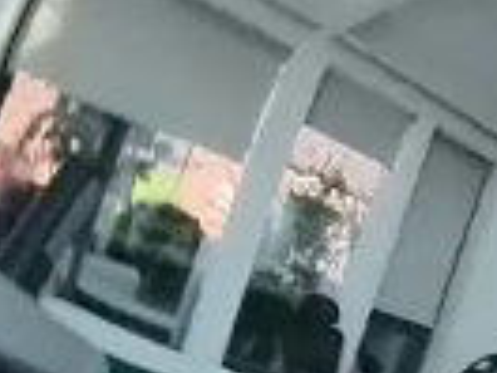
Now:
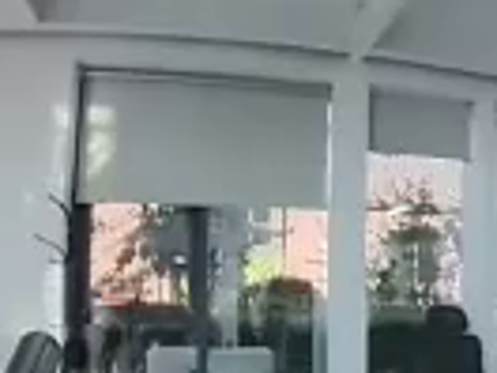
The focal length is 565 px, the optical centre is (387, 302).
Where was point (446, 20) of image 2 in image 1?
[422, 36]
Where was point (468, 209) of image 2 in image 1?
[374, 210]
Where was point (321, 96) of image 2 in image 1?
[279, 55]
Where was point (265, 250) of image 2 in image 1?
[164, 173]
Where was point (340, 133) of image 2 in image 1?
[283, 96]
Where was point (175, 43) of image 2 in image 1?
out of view
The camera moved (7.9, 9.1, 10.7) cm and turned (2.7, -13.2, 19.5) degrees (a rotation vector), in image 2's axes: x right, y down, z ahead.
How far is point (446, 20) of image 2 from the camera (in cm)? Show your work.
In image 1: (422, 36)
Lens distortion: too large to triangulate
Depth: about 325.1 cm
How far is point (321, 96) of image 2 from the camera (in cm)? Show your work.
In image 1: (279, 55)
Lens distortion: too large to triangulate
Depth: about 355.7 cm
